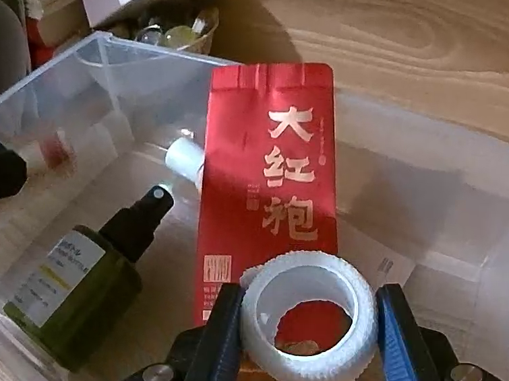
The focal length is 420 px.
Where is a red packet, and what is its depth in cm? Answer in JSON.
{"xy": [267, 174], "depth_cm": 16.9}
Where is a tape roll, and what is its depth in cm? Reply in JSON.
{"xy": [298, 277], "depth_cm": 11.9}
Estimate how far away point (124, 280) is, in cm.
15.7
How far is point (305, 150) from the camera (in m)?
0.170
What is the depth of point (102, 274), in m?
0.148
